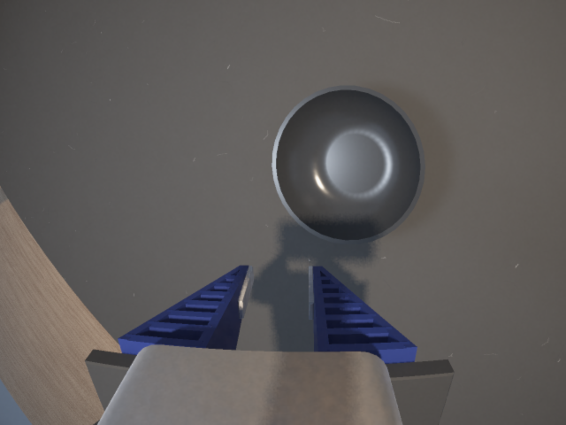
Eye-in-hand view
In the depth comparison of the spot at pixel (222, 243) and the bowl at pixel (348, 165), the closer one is the bowl at pixel (348, 165).
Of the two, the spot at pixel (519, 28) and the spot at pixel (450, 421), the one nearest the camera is the spot at pixel (519, 28).
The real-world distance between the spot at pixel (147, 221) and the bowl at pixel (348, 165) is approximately 22 cm.
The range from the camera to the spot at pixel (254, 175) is 31 cm.
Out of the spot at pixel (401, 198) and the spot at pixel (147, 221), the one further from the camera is the spot at pixel (147, 221).
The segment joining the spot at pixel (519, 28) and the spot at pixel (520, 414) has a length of 30 cm.
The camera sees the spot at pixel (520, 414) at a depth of 24 cm.
